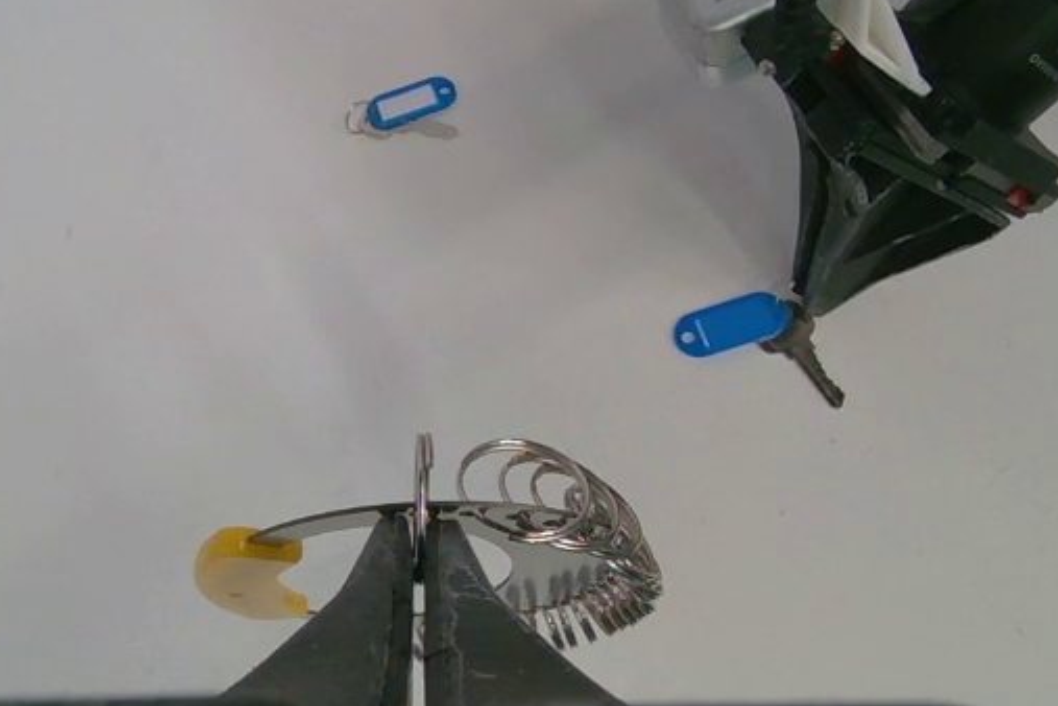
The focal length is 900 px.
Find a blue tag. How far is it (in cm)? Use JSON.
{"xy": [422, 99], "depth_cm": 46.9}
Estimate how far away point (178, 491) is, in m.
0.417
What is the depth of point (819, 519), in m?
0.356
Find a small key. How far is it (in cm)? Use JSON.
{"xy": [791, 341], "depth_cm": 38.3}
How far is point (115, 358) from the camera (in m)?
0.450
